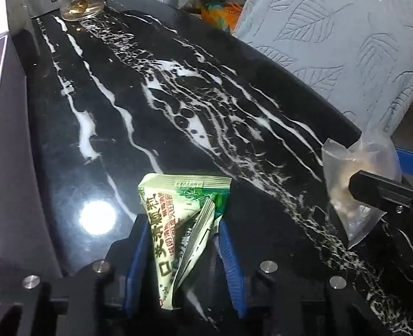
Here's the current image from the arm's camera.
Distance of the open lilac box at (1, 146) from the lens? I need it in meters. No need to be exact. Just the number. 0.09
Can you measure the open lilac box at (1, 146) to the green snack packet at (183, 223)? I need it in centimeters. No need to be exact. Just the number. 10
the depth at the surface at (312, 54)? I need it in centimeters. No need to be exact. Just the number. 38
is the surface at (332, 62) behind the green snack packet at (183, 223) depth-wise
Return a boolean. True
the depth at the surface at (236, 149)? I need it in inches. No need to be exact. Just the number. 6
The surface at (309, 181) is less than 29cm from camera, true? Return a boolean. True
